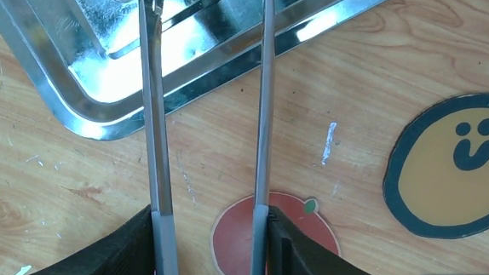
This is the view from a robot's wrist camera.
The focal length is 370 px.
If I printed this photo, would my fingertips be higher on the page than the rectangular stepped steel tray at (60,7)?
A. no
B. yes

A.

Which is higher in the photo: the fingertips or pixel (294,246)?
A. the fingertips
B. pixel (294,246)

A.

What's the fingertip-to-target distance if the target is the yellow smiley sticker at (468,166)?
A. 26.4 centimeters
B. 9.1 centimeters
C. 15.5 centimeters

C.

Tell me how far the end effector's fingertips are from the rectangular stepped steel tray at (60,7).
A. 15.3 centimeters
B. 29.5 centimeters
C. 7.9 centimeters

A.

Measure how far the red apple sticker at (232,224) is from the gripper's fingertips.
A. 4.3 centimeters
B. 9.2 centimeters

B.

